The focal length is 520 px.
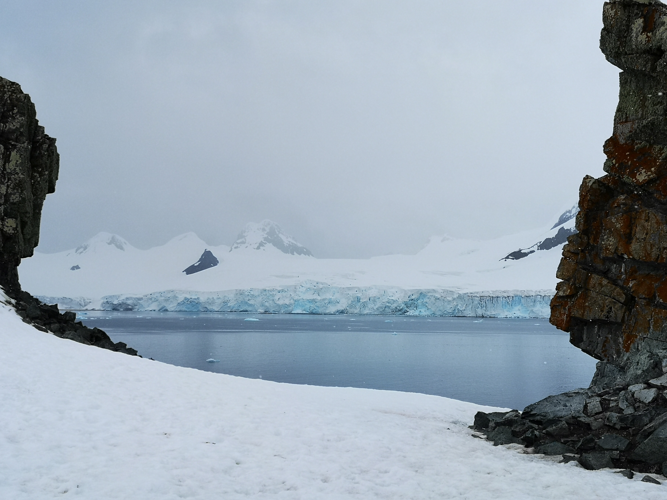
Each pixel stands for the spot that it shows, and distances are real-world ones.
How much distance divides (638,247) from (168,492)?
1164 cm

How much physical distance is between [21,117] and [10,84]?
1362 millimetres

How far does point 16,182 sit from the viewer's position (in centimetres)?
1964

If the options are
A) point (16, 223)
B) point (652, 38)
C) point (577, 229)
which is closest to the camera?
point (652, 38)

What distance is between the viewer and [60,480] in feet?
23.8

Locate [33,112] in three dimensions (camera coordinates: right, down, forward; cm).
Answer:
(-1214, -556, 2117)

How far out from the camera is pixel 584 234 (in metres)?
14.5

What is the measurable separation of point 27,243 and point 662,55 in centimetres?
2219

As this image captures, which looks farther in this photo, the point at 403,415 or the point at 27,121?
the point at 27,121

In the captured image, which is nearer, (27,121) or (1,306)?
(1,306)

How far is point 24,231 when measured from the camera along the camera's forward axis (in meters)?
20.5

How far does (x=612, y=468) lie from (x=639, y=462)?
1.67 ft

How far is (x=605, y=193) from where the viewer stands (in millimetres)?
14094

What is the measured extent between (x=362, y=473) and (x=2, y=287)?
15354 millimetres

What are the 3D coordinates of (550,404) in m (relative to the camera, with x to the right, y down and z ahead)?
(5.90, 4.21, 14.21)

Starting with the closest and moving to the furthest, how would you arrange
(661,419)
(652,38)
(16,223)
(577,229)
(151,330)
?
(661,419) → (652,38) → (577,229) → (16,223) → (151,330)

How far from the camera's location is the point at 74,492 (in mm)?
7004

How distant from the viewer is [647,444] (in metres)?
9.08

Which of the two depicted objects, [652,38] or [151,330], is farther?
[151,330]

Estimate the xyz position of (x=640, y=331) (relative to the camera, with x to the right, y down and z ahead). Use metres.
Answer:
(7.60, 2.02, 12.96)

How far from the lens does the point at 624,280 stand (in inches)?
528

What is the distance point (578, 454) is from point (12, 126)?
21.3m

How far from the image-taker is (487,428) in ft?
44.8
